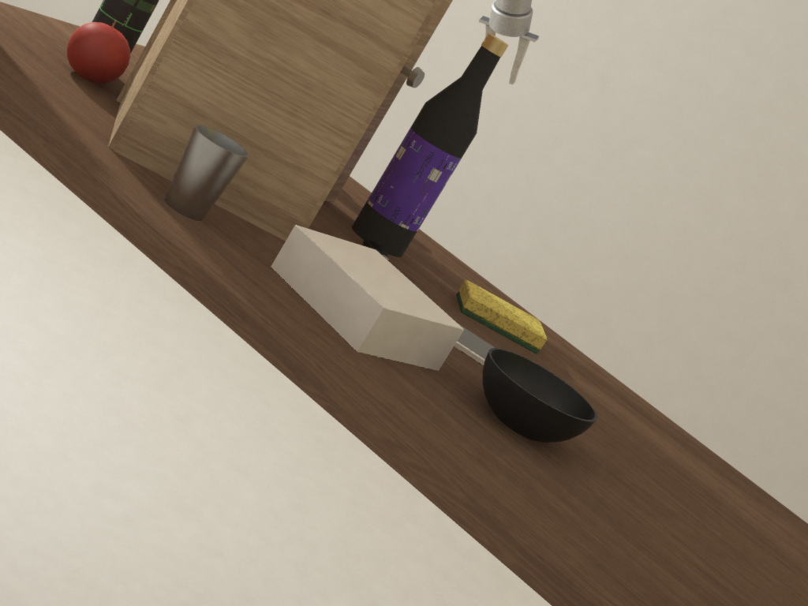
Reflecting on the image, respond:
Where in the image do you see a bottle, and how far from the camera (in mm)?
[428, 156], 1992 mm

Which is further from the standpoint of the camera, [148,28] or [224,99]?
[148,28]

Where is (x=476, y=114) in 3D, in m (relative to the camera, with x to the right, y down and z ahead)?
(0.092, -0.237, 2.000)

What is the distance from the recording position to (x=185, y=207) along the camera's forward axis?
167.6 centimetres

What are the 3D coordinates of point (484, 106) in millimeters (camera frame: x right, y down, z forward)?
(246, -604, 4890)

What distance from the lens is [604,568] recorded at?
141.3 cm

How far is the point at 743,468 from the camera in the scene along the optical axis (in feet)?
15.62

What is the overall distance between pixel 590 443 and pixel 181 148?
21.93 inches

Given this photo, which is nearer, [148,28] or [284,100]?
[284,100]

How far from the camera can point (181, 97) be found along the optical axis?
68.71 inches

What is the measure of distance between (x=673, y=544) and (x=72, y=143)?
29.62 inches

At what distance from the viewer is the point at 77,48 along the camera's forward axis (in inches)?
76.60

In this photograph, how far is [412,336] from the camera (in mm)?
1622

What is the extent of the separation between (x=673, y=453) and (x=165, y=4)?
3.62m

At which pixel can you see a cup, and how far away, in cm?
[204,172], 166.1 cm

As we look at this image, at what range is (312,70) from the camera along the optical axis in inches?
68.93

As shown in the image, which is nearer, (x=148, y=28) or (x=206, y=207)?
(x=206, y=207)

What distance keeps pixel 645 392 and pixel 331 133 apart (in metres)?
3.19

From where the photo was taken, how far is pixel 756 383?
4728 millimetres
